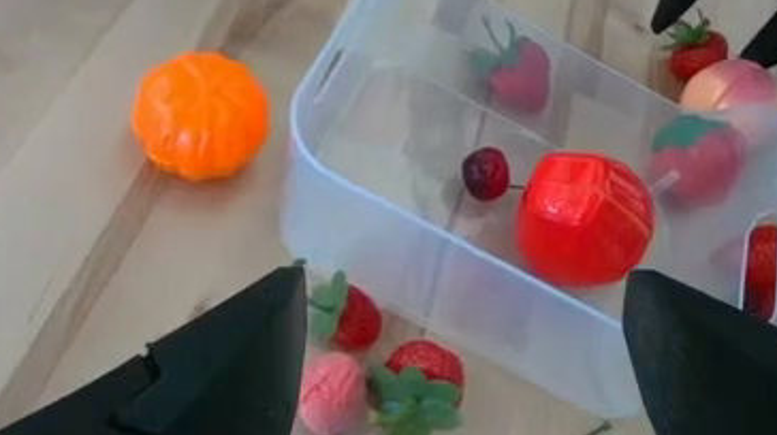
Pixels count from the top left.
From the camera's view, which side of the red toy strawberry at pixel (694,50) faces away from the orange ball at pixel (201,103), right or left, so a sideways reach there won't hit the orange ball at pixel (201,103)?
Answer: right
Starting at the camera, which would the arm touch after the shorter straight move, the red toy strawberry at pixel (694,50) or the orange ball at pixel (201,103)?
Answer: the orange ball
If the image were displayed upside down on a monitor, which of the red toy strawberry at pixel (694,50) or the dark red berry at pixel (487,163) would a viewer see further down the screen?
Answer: the red toy strawberry
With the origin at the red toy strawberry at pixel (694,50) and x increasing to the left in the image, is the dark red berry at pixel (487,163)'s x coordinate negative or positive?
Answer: positive
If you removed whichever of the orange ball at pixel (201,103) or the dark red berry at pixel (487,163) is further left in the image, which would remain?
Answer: the dark red berry
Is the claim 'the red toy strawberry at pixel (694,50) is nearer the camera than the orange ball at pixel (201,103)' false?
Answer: yes
